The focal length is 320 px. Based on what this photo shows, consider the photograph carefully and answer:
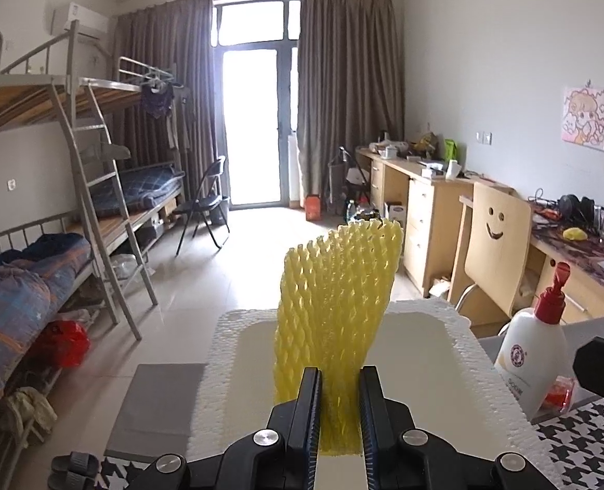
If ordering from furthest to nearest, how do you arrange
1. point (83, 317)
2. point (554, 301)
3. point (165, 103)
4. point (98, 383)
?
point (165, 103), point (83, 317), point (98, 383), point (554, 301)

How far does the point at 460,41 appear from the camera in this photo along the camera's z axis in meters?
1.903

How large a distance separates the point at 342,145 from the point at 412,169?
1.576 metres

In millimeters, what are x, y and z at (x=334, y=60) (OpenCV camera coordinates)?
(283, -2003, 3023)

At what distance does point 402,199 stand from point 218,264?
1503mm

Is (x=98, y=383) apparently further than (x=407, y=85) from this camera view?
No

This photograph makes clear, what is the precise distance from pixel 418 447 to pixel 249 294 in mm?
1950

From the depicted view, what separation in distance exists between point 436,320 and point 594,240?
112.7 centimetres

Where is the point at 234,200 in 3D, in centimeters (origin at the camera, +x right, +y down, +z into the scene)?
(-79.7, -53.8, 369.3)

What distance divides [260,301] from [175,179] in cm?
185.4

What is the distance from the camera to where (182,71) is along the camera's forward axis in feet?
9.594

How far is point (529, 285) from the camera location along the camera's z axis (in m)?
0.866

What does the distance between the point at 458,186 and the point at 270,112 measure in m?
2.467

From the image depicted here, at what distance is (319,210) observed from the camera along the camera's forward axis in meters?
3.215

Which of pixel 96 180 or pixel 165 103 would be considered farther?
pixel 165 103

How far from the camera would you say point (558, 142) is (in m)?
1.160

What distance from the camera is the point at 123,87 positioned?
1.798 metres

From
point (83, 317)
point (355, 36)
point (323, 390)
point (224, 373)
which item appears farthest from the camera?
point (355, 36)

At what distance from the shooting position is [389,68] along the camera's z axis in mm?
3077

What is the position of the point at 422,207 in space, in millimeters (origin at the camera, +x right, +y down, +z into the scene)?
(684, -231, 1744)

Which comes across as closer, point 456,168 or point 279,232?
point 456,168

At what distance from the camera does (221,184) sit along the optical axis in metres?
3.535

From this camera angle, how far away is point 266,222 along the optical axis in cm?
323.5
